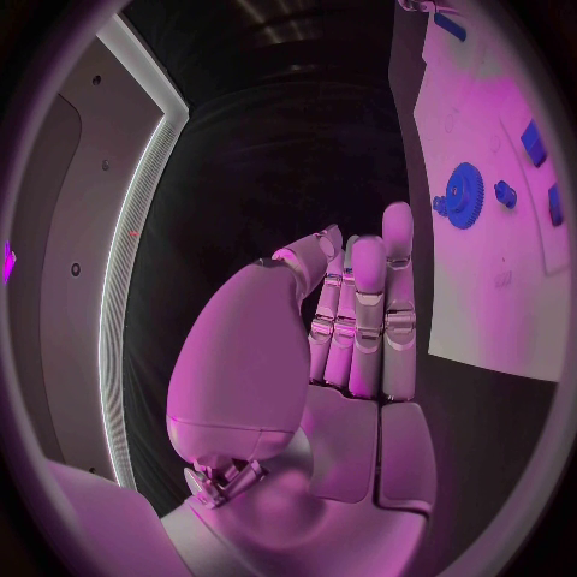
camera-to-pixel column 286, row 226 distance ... 657 mm
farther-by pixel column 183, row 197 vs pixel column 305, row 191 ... 195 mm
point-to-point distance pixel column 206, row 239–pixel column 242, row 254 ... 239 mm
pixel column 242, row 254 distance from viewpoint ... 687 mm
